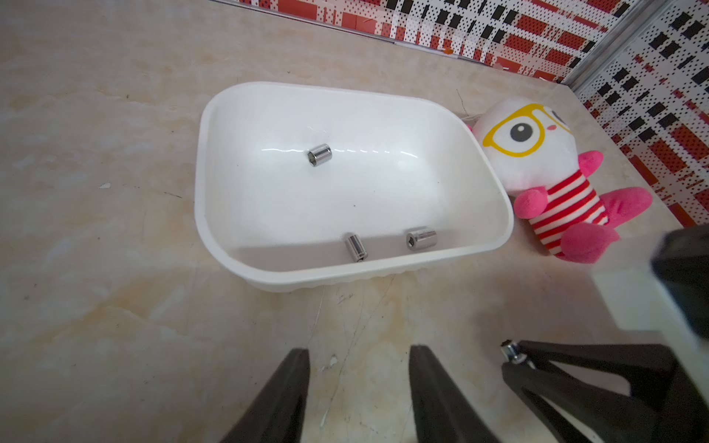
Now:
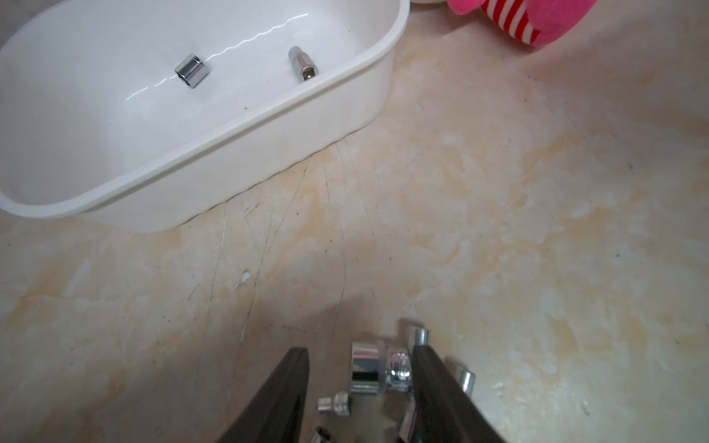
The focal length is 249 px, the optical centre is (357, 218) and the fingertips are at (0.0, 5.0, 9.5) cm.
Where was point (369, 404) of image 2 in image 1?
out of view
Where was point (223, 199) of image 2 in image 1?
[328, 284]
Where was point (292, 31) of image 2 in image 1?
[396, 159]
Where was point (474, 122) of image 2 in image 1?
[512, 292]
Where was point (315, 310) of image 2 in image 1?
[387, 415]
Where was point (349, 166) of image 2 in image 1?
[425, 291]
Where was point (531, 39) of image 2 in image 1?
[556, 254]
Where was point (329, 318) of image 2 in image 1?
[399, 427]
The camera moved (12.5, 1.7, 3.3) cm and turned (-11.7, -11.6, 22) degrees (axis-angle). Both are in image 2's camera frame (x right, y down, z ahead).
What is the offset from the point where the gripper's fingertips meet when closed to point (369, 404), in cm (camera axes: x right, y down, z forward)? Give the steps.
Same point in image 1: out of view, so can't triangulate
Estimated depth ≈ 13.6 cm
Right of the camera ≈ 0.6 cm
Down from the camera ≈ 9.5 cm
From the fingertips = (right, down, depth) − fingertips = (0.6, 9.5, 13.6) − (0.0, 5.0, 9.5) = (0.6, 4.5, 4.1) cm
Between the fingers? no
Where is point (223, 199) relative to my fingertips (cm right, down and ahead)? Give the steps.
Same point in image 1: (328, 284)
Lens distortion: small
With the camera's turn undone = (328, 284) rotated by (11.7, 11.6, -22) degrees = (394, 229)
Parallax in x = 394 − 223 = 171 px
Pixels from centre = 394 − 357 = 37 px
Depth = (focal length × move right − pixels from centre × move ahead) ÷ parallax = (249 × 12.5 − 37 × 3.3) ÷ 171 = (3112.5 − 122.1) ÷ 171 = 2990.4 ÷ 171 = 17.5 cm
Right of the camera = (x − centre x) × depth ÷ focal length = (223 − 357) × 17.5 ÷ 249 = -9.4 cm
Down from the camera = (y − centre y) × depth ÷ focal length = (199 − 218) × 17.5 ÷ 249 = -1.3 cm
From the fingertips = (right, down, depth) − fingertips = (-9.4, -1.3, 17.5) − (0.0, 5.0, 9.5) = (-9.4, -6.3, 8.0) cm
Between the fingers? no
